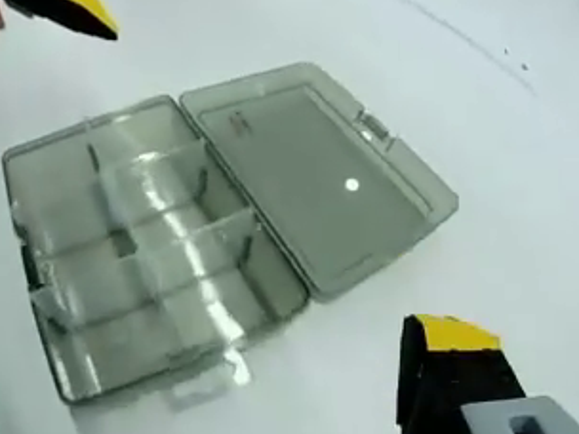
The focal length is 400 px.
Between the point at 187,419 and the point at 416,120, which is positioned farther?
the point at 416,120

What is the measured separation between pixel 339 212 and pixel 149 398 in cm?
14.2

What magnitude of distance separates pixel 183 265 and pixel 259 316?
0.053 meters

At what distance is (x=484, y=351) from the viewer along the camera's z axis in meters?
0.091

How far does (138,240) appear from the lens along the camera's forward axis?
0.228 metres

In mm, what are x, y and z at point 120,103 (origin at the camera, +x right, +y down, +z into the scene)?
(-134, -90, 294)

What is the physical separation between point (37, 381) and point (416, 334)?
0.183 meters

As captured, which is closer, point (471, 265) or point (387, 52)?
point (471, 265)

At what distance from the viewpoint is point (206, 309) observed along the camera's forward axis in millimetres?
212

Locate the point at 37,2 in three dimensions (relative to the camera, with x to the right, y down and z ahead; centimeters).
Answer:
(-16.0, -13.9, 19.7)

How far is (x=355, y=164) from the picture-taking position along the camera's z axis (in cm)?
25.4

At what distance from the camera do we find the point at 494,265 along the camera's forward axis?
0.252m

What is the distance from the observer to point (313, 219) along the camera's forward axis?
0.224m

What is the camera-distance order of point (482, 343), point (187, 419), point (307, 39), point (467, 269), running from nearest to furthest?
point (482, 343), point (187, 419), point (467, 269), point (307, 39)

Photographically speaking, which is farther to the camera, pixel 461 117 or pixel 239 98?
pixel 461 117

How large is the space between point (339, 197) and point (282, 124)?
66 millimetres

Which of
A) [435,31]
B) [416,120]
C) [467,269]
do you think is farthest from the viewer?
[435,31]

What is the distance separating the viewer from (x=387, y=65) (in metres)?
0.364

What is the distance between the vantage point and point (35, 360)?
177mm

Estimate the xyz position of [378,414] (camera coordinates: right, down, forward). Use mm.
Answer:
(53, 104, 193)

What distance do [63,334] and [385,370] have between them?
0.565ft

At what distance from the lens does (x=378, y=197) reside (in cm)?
24.1

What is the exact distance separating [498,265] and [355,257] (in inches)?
4.68
